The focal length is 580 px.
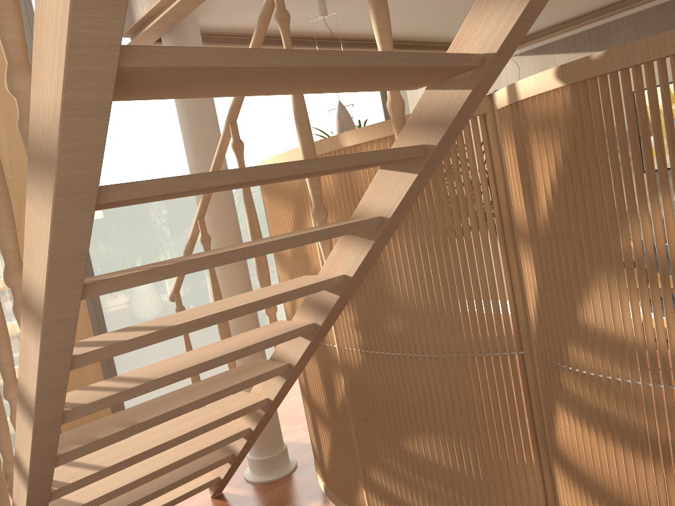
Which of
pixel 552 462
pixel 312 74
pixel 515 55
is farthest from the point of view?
pixel 515 55

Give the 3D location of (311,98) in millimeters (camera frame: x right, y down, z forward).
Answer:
(-256, -1517, 5738)

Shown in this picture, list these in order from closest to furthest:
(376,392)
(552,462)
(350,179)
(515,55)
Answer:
(552,462) < (350,179) < (376,392) < (515,55)

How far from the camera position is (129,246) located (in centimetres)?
453

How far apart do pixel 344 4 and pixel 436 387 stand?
2285mm

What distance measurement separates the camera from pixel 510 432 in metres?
1.85

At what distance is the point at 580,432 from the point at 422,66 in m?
1.08

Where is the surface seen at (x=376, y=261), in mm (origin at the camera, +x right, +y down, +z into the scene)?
(135, 28, 2009)

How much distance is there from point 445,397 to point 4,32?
158 centimetres

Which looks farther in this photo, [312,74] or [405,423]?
[405,423]

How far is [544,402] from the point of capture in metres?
1.75

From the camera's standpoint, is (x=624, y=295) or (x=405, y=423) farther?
(x=405, y=423)

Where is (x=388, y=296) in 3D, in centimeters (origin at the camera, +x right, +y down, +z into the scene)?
(18, 15, 200)

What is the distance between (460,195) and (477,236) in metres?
0.14

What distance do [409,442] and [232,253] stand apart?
1084 millimetres

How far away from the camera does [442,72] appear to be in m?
1.32

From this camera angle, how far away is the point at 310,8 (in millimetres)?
3221

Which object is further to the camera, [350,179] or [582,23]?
[582,23]

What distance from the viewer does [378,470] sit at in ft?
7.28

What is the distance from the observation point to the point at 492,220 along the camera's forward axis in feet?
5.80

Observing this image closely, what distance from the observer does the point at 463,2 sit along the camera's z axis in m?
3.67

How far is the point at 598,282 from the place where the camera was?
1431mm

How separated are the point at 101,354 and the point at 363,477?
4.27 ft
